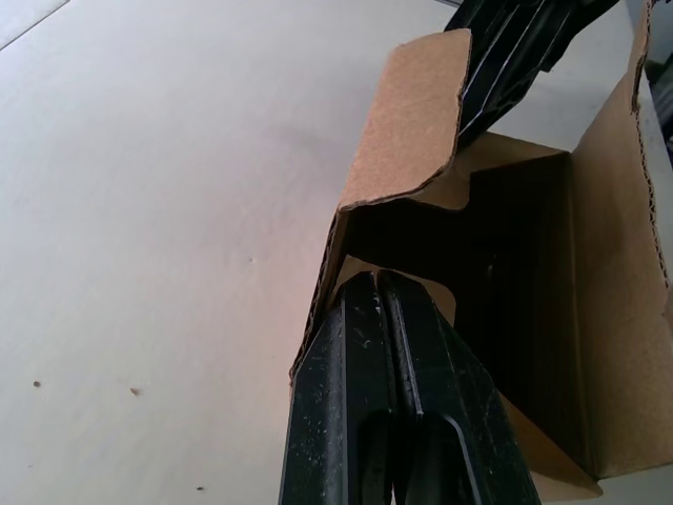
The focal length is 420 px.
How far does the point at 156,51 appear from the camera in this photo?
0.241 meters

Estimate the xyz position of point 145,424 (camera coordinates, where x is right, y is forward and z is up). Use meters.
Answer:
(-0.062, 0.133, -0.056)

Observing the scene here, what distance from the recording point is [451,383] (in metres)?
0.061

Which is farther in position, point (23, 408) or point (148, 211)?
point (148, 211)

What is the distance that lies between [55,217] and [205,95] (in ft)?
0.333

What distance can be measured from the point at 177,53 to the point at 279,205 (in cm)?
12.8

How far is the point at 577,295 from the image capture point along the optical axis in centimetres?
11.8

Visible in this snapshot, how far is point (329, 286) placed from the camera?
82mm

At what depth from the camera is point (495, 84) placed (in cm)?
11.9

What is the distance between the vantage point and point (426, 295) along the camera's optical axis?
80 millimetres

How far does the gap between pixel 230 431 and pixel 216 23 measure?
0.248m

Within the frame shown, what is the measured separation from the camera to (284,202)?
194mm

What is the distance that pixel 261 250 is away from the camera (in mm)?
178

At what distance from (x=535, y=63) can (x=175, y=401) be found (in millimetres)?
155

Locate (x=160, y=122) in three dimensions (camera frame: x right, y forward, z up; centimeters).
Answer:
(-9.0, 21.0, 6.6)

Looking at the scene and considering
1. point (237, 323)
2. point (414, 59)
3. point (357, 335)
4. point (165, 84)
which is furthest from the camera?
point (165, 84)

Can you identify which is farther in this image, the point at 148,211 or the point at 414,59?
the point at 148,211

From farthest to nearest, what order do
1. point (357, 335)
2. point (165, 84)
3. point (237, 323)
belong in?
point (165, 84)
point (237, 323)
point (357, 335)

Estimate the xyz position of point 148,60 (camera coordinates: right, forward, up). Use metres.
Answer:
(-0.108, 0.235, 0.110)

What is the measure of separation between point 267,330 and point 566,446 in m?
0.102

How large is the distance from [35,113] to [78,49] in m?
0.056

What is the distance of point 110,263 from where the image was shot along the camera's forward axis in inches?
6.39

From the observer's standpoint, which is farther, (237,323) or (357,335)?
(237,323)
